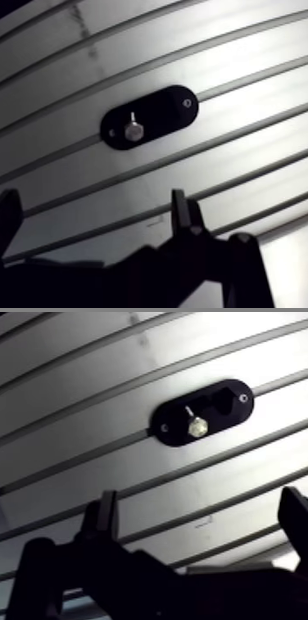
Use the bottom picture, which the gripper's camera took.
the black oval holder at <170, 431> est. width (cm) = 4
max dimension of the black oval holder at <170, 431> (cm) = 11
